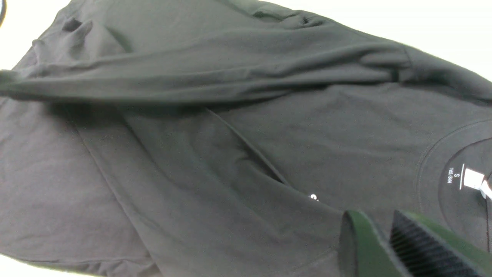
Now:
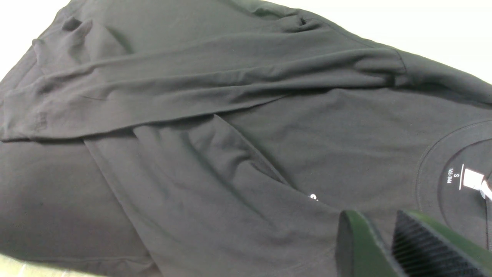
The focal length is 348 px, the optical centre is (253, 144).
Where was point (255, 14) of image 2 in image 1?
[254, 15]
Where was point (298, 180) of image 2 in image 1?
[298, 180]
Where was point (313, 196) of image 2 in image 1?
[314, 196]
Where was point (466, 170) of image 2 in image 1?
[467, 169]
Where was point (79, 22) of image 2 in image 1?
[79, 23]
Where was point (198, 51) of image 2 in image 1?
[198, 50]
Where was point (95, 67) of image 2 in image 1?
[94, 67]
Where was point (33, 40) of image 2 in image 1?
[33, 41]
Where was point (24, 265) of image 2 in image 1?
[24, 266]
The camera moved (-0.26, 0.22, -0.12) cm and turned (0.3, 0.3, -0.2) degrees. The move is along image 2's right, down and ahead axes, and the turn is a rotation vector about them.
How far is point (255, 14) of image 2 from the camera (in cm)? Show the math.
In image 1: (254, 15)
Lens distortion: small
Corrected for the turn = (254, 15) rotated by (-0.3, -0.3, 0.2) degrees = (253, 17)
Disparity in y = 17 - 14 = 3 px, too small to triangulate
Estimated depth ≈ 53.3 cm
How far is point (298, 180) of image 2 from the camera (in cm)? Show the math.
In image 1: (298, 180)
Lens distortion: small
Corrected for the turn = (298, 180) rotated by (-0.3, -0.3, 0.2) degrees = (296, 182)
Disparity in x = 296 - 298 = -2 px, too small to triangulate
Estimated depth ≈ 40.1 cm
